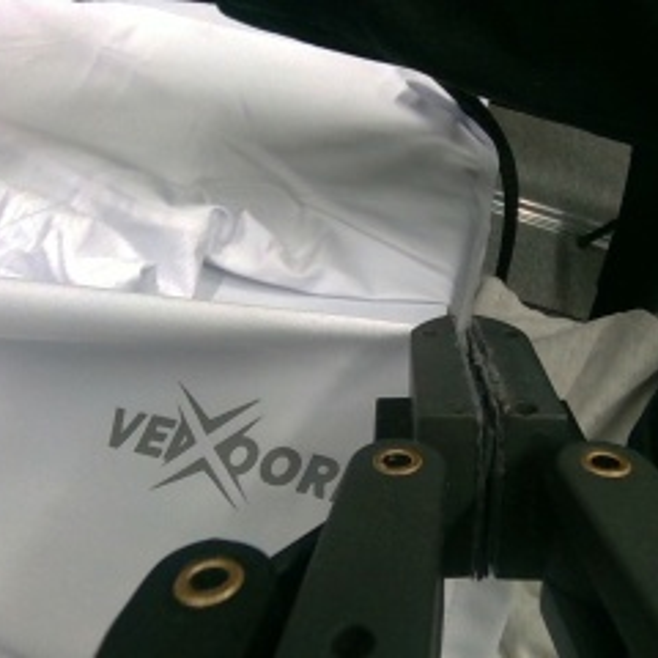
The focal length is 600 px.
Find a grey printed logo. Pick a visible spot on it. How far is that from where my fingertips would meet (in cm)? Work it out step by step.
Where the fingertips would meet: pixel (462, 368), depth ≈ 11.4 cm
Grey printed logo: pixel (204, 445), depth ≈ 17.9 cm
Forward = object depth - fingertip depth = 17.9 - 11.4 = 6.5 cm
Right of the fingertips ≈ -7.2 cm
Down from the fingertips ≈ 2.8 cm
Distance = √(forward² + right² + down²) = √(6.5² + (-7.2)² + 2.8²) = 10.1 cm
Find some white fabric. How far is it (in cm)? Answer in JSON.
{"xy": [122, 146], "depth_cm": 27.7}
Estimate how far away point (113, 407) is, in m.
0.18
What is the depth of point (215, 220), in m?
0.23
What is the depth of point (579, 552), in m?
0.07
